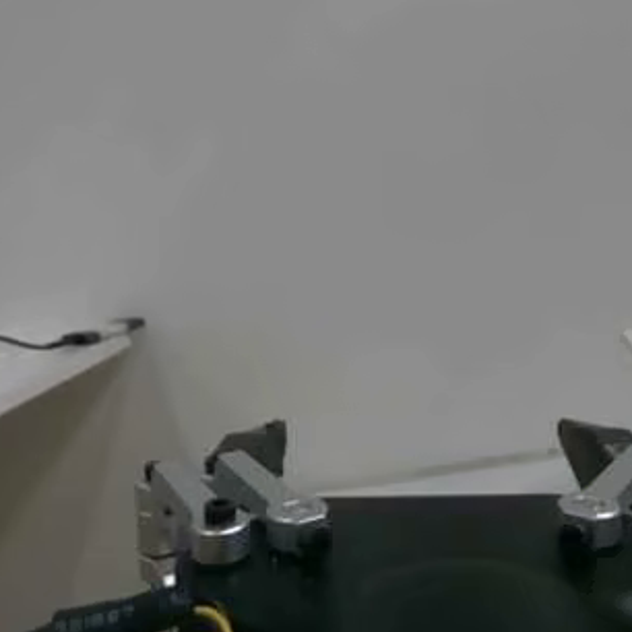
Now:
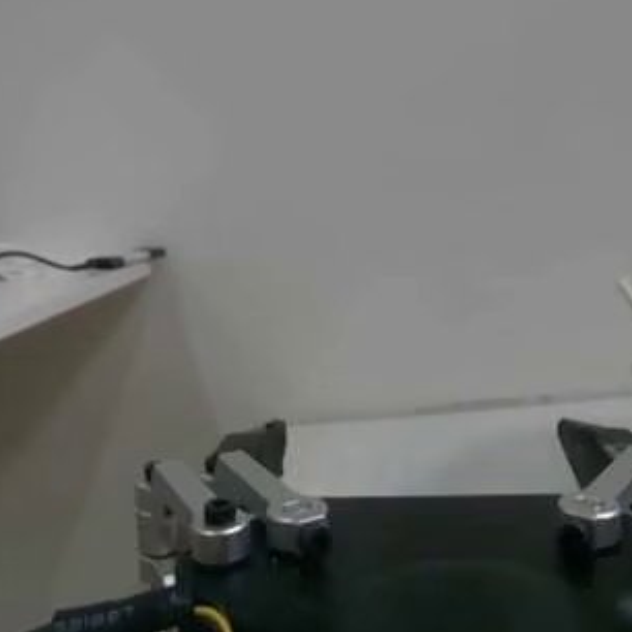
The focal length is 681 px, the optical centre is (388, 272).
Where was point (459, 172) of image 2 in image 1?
[444, 221]
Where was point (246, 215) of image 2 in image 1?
[227, 279]
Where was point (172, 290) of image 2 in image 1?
[153, 360]
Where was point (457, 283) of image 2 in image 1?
[450, 337]
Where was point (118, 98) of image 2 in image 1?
[88, 166]
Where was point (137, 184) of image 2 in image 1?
[111, 254]
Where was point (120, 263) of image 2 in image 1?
[96, 337]
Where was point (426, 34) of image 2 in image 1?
[401, 83]
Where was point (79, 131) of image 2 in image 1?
[49, 202]
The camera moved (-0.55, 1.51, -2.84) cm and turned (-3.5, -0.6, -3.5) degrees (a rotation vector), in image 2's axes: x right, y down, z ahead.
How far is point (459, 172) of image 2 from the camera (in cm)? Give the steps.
Same point in image 1: (444, 221)
Lens distortion: small
Without the rotation = (444, 221) rotated by (3.5, 0.6, 3.5) degrees = (456, 183)
Parallax in y = 183 - 172 = 11 px
Pixels from centre = 183 - 272 = -89 px
Depth = (focal length * move down - pixels from centre * move ahead) / parallax = (681 * 1.51 - (-89) * (-2.84)) / 11 = (1028.31 - 252.76) / 11 = 775.55 / 11 = 70.5 cm
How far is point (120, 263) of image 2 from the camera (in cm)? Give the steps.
Same point in image 1: (96, 337)
Lens distortion: small
Without the rotation = (96, 337) rotated by (3.5, 0.6, 3.5) degrees = (103, 277)
Parallax in x = 103 - 120 = -17 px
Pixels from centre = 103 - 388 = -285 px
Depth = (focal length * move right - pixels from centre * move ahead) / parallax = (681 * (-0.55) - (-285) * (-2.84)) / (-17) = (-374.55 - 809.4) / (-17) = -1183.95 / (-17) = 69.6 cm
